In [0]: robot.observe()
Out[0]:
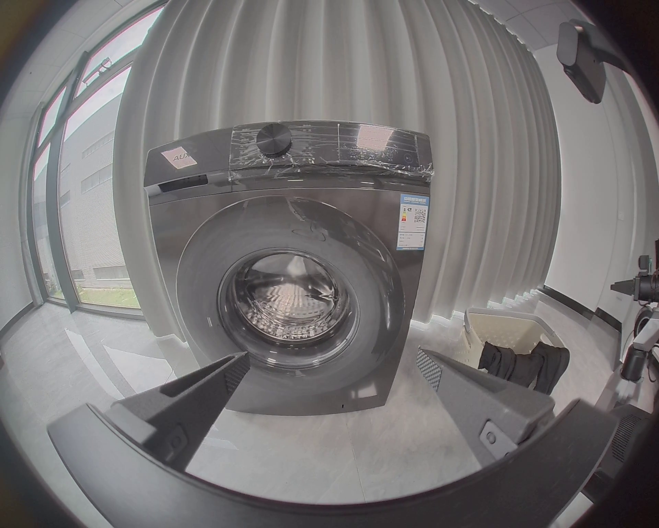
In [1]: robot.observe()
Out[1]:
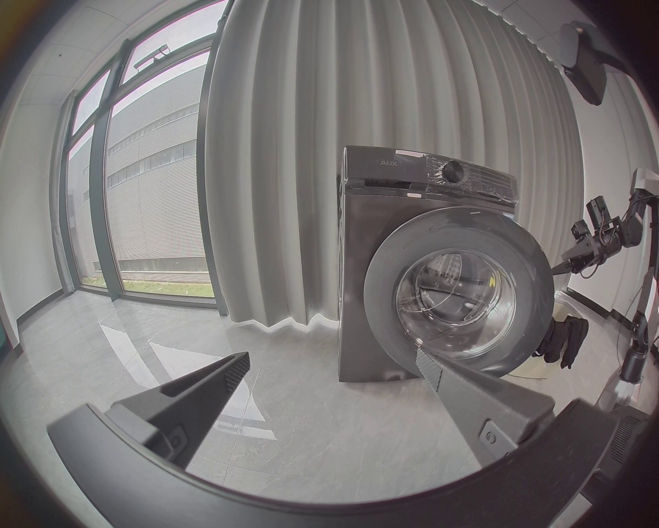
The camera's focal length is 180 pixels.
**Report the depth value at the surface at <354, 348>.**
I'd estimate 58.4 centimetres.

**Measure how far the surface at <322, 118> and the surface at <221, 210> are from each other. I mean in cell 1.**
Around 66.3 centimetres, point to point.

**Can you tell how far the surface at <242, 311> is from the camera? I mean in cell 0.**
It's 43.7 centimetres away.

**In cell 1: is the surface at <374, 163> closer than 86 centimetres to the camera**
Yes

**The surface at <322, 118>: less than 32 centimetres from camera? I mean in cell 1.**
No

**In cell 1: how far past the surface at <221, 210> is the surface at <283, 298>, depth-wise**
About 19.5 centimetres further away.

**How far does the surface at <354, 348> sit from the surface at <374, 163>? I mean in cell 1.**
That's roughly 57.3 centimetres.

